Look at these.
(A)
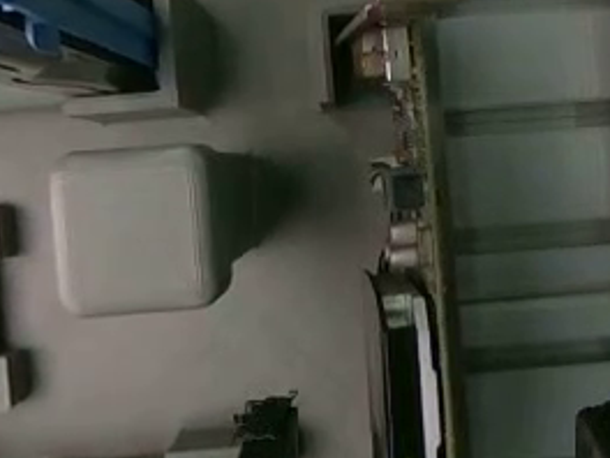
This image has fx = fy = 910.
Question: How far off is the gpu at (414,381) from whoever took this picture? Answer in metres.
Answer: 0.224

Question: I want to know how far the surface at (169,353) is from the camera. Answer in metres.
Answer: 0.307

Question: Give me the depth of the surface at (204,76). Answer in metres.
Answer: 0.288

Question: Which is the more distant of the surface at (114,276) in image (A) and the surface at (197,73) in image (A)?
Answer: surface at (197,73) in image (A)

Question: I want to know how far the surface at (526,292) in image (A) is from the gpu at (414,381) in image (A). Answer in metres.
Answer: 0.093

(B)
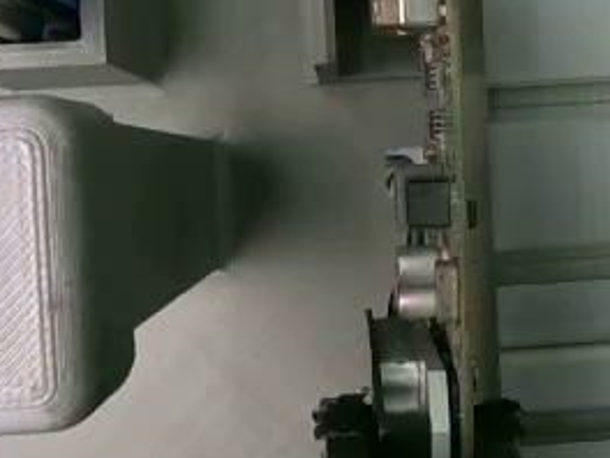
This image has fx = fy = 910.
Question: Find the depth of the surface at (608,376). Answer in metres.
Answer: 0.221

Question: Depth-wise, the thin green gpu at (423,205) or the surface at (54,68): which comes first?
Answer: thin green gpu at (423,205)

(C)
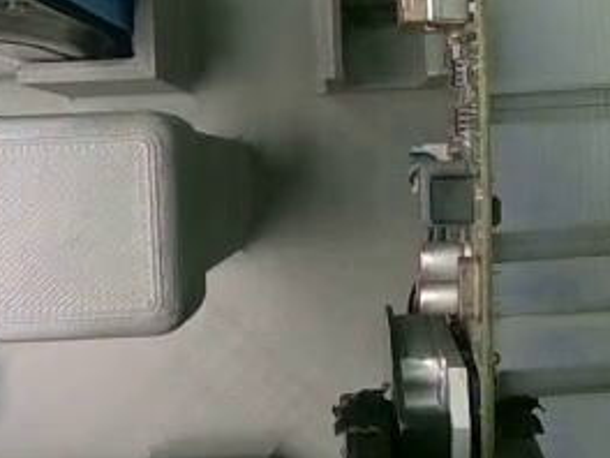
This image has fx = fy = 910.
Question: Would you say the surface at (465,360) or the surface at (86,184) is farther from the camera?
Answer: surface at (465,360)

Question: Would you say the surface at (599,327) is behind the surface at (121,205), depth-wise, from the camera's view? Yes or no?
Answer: Yes

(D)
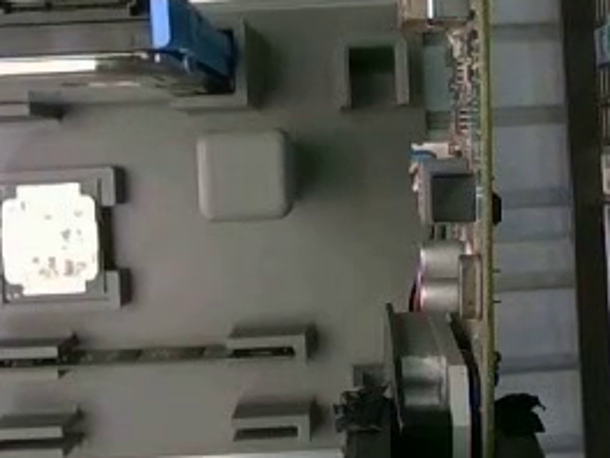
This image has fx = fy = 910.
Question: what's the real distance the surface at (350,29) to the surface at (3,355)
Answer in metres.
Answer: 0.215

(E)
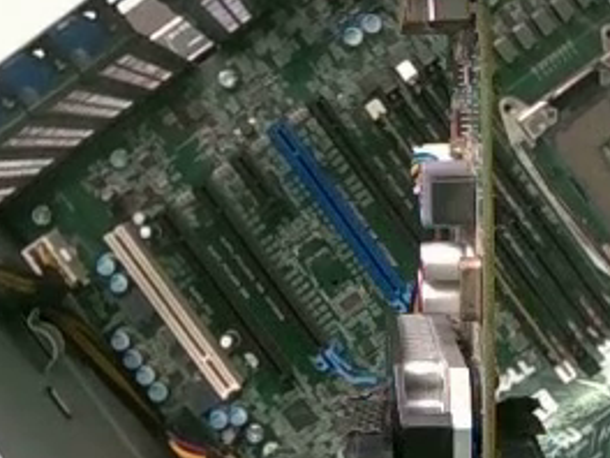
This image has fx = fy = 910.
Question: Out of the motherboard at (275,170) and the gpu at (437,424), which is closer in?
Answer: gpu

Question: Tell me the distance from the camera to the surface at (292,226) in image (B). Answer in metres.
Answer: 0.218

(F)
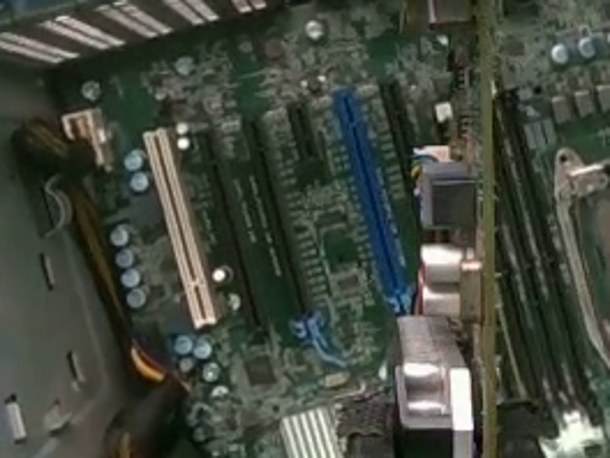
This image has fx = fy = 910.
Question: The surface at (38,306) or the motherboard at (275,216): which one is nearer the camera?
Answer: surface at (38,306)

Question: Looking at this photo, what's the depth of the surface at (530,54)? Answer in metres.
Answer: 0.388

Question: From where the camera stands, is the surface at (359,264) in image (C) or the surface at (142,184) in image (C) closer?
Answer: surface at (142,184) in image (C)

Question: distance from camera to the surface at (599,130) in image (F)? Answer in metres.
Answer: 0.389

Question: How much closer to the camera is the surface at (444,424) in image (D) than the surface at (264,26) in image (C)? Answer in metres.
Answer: 0.110

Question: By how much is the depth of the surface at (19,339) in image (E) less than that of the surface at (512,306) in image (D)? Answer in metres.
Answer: 0.077

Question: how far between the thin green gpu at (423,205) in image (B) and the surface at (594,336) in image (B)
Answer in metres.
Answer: 0.098

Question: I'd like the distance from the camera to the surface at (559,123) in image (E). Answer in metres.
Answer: 0.389

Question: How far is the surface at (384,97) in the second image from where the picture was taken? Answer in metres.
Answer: 0.214

